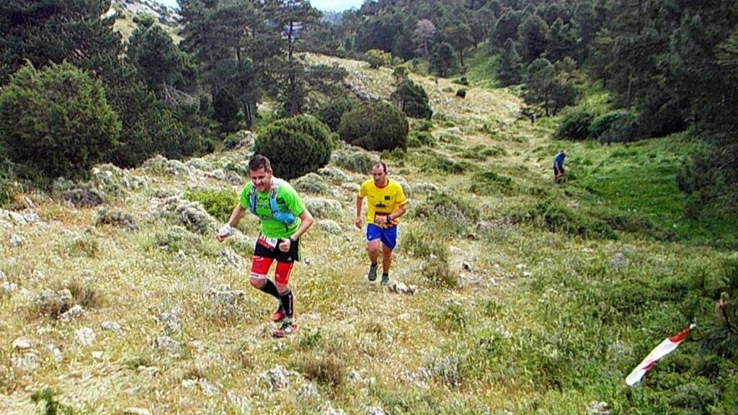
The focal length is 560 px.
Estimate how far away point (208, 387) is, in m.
4.703
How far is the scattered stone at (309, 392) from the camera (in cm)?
470.7
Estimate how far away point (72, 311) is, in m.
5.930
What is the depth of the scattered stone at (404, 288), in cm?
795.7
